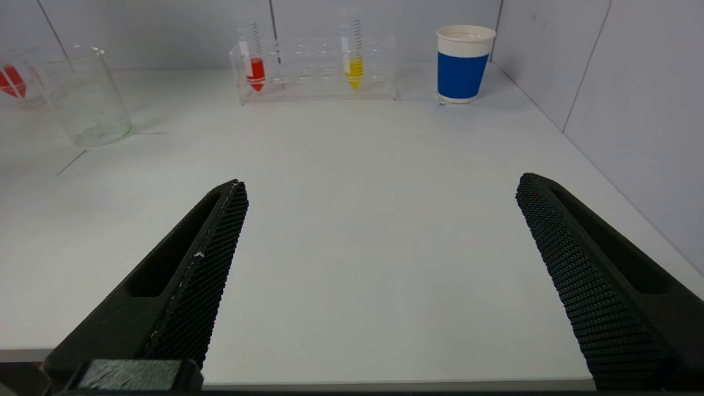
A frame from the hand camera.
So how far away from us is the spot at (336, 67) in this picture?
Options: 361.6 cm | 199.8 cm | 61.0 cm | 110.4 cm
61.0 cm
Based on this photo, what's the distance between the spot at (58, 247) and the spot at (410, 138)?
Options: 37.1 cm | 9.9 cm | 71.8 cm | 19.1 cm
37.1 cm
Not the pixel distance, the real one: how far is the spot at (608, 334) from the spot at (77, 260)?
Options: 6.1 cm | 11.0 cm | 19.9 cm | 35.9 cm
35.9 cm
